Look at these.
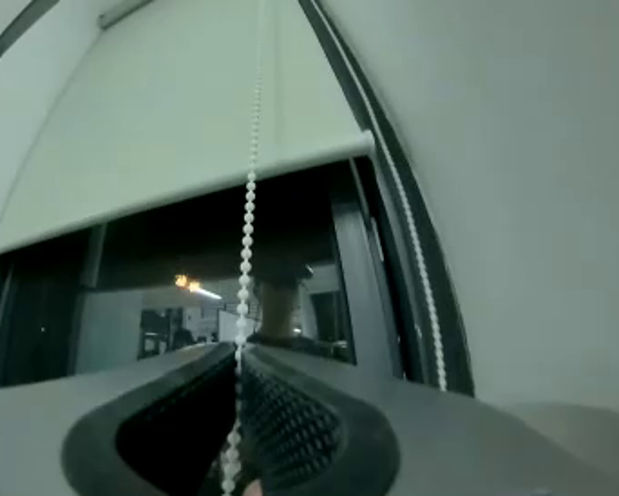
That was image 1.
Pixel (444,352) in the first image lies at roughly 0.200 metres from the camera.
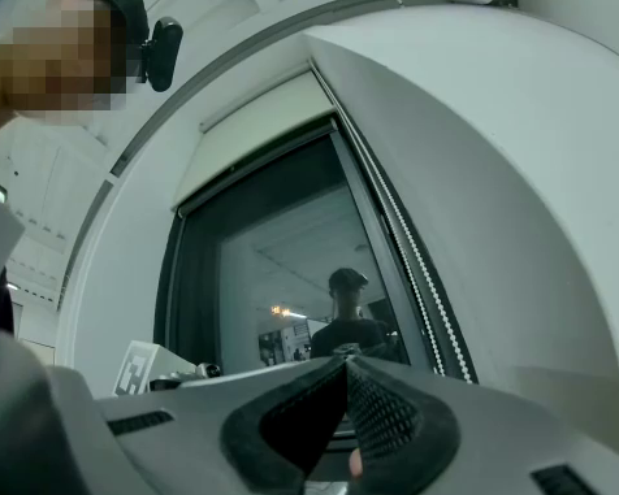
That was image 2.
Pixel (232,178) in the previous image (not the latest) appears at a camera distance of 0.272 metres.
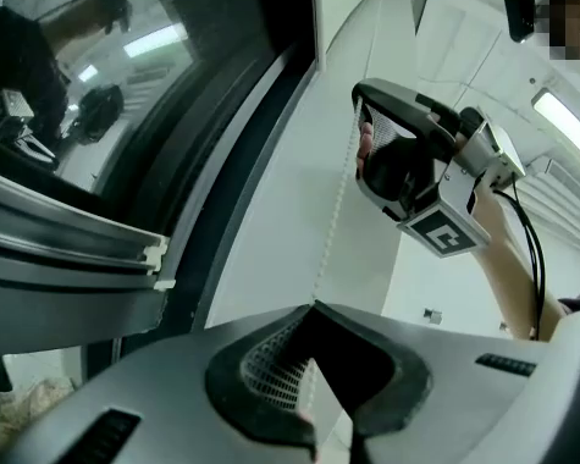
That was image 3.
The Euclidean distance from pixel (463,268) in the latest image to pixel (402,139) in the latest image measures 2.373 metres.
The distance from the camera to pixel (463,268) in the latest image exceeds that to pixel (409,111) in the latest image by 1.442 metres.
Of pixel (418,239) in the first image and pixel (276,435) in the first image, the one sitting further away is pixel (418,239) in the first image.
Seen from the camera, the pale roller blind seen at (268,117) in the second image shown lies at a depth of 0.733 metres.
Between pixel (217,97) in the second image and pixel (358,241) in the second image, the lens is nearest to pixel (358,241) in the second image.
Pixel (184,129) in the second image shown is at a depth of 0.944 metres.
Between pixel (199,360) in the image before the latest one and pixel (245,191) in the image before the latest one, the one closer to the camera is pixel (199,360) in the image before the latest one.
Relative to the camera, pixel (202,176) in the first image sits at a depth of 0.277 metres.
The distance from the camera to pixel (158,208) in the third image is 0.204 metres.
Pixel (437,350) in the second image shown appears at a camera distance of 0.217 metres.
